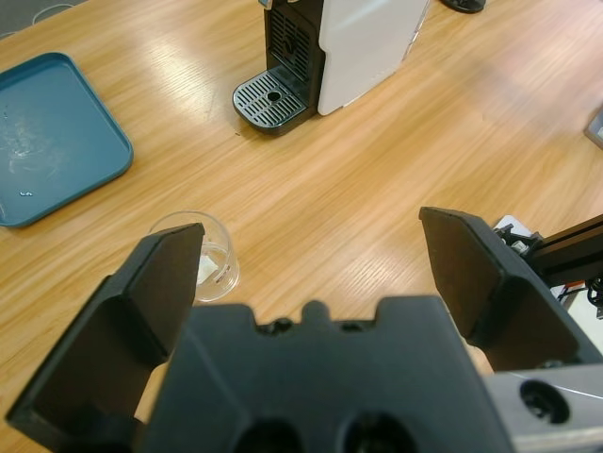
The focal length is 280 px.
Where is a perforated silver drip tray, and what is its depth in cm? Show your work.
Pixel: (262, 99)
Opposite edges: (243, 83), (288, 123)
Apparent size = sqrt((288 - 243)**2 + (123 - 83)**2) = 60 px
Real size ~ 8.5 cm
Depth = focal length * real size / apparent size = 280 * 8.5 / 60 = 39.7 cm
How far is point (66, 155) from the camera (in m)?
0.34
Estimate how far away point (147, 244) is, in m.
0.09
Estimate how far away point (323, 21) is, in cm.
27.1
